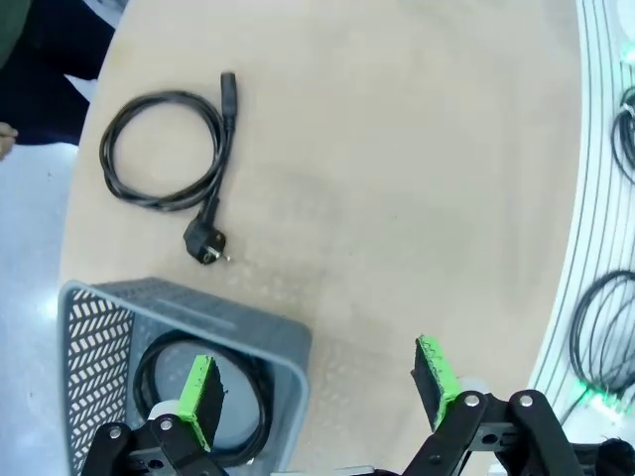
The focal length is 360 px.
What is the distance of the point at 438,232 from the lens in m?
0.348

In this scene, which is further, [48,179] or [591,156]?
[48,179]

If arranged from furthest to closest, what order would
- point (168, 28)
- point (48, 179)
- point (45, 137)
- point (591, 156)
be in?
point (48, 179)
point (45, 137)
point (591, 156)
point (168, 28)

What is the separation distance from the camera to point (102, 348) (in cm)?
31.6

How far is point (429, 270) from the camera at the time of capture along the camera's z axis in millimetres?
351

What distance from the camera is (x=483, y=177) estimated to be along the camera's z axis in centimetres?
34.0

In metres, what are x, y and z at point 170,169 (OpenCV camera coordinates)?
(-0.167, -0.095, 0.357)

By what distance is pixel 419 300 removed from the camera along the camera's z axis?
0.354 m

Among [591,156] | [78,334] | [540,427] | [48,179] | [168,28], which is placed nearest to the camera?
[540,427]

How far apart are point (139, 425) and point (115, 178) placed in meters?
0.309

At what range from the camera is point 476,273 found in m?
0.349

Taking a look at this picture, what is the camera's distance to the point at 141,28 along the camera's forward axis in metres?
0.341

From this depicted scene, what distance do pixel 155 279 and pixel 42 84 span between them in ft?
1.577

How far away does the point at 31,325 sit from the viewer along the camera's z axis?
1.305 meters

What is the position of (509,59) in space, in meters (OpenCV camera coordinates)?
(0.211, -0.225, 0.325)

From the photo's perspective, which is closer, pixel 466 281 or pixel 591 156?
pixel 466 281

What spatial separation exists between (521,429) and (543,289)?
0.324 meters

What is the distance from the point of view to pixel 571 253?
48.6 centimetres

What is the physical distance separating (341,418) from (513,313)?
0.727 feet

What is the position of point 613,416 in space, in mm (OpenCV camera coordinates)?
(505, 277, 429)

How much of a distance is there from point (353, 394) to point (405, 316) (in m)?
0.101

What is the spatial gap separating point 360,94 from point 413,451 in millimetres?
403

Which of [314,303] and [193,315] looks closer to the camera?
[193,315]
